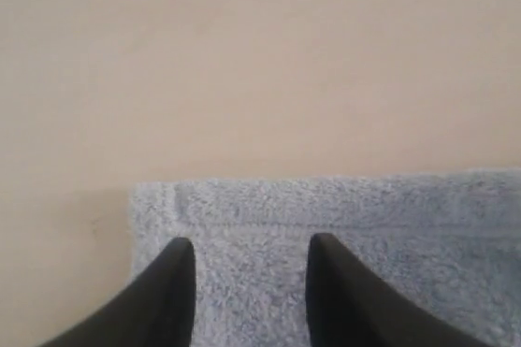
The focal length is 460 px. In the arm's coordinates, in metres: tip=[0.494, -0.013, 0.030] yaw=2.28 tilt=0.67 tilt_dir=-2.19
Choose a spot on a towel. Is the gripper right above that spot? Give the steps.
Towel: at (459, 241)
Where the gripper would land: (278, 293)
Offset right in the image ≈ 0.062 m
Offset up in the image ≈ 0.017 m
Image right, in the arm's axes = (cos(yaw), sin(yaw)) = (cos(2.28), sin(2.28)) = (-0.651, 0.759)
Image up, in the arm's axes = (-sin(yaw), cos(yaw)) = (-0.759, -0.651)
Move = offset right * image right + offset up * image up = 0.062 * (-0.651, 0.759) + 0.017 * (-0.759, -0.651) = (-0.053, 0.036) m
New position = tip + move = (0.494, -0.013) + (-0.053, 0.036) = (0.441, 0.023) m
Distance to move = sqrt((-0.053)^2 + 0.036^2) = 0.064 m
Lined up (within 0.02 m)? 0.064 >= 0.02, so no
